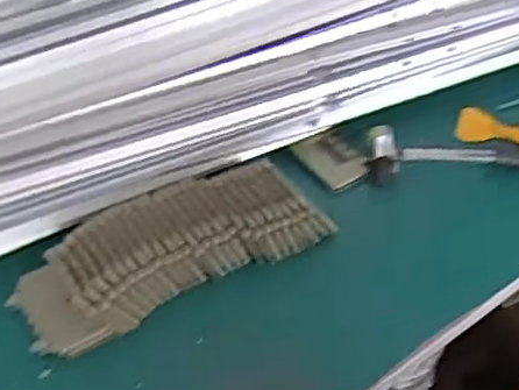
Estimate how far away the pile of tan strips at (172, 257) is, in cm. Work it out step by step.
Edges: (23, 315), (296, 188)
Physical size ≈ 24.8 cm
Size in the image = √((296 − 23)² + (315 − 188)²) = 301 px
Focal length ≈ 730 px
Distance from the camera = focal length × physical size ÷ size in the image = 730 × 24.8 ÷ 301 = 60.1 cm
